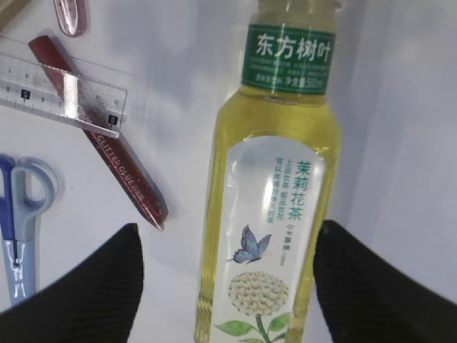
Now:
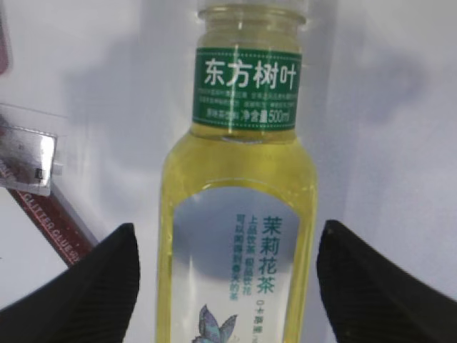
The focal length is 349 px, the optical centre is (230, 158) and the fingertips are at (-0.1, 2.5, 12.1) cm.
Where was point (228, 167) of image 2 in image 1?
[270, 121]
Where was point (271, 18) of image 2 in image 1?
[313, 3]
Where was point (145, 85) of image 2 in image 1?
[200, 51]
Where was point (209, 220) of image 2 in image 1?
[254, 160]
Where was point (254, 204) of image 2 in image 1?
[290, 151]
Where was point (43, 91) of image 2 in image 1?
[116, 51]
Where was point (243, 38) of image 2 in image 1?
[289, 19]
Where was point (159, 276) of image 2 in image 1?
[210, 199]
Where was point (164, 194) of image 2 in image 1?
[217, 140]
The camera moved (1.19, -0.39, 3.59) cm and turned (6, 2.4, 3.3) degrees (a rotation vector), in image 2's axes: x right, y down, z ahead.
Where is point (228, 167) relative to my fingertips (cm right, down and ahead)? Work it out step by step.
In image 1: (270, 121)
Lens distortion: small
Without the rotation = (270, 121) rotated by (-6, -2.4, -3.3) degrees = (254, 156)
Disparity in x = 254 - 228 = 26 px
Pixels from centre = 254 - 230 = 24 px
Depth = (focal length × move right - pixels from centre × move ahead) / disparity = (349 × 1.19 - 24 × 3.59) / 26 = (415.31 - 86.16) / 26 = 329.15 / 26 = 12.7 cm
Right of the camera = (x - centre x) × depth / focal length = (228 - 230) × 12.7 / 349 = -0.1 cm
Down from the camera = (y - centre y) × depth / focal length = (167 - 158) × 12.7 / 349 = 0.3 cm
From the fingertips = (right, down, depth) - fingertips = (-0.1, 0.3, 12.7) - (-0.1, 2.5, 12.1) = (0.0, -2.2, 0.6) cm
Would the fingertips close on that exact spot? maybe
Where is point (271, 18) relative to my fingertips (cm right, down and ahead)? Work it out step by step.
In image 1: (313, 3)
Lens distortion: small
Without the rotation = (313, 3) rotated by (-6, -2.4, -3.3) degrees = (287, 42)
Disparity in y = 42 - 18 = 24 px
Pixels from centre = 42 - 158 = -116 px
Depth = (focal length × move down - pixels from centre × move ahead) / disparity = (349 × (-0.39) - (-116) × 3.59) / 24 = (-136.11 - (-416.44)) / 24 = 280.33 / 24 = 11.7 cm
Right of the camera = (x - centre x) × depth / focal length = (271 - 230) × 11.7 / 349 = 1.4 cm
Down from the camera = (y - centre y) × depth / focal length = (18 - 158) × 11.7 / 349 = -4.7 cm
From the fingertips = (right, down, depth) - fingertips = (1.4, -4.7, 11.7) - (-0.1, 2.5, 12.1) = (1.5, -7.2, -0.4) cm
Would the fingertips close on that exact spot? no
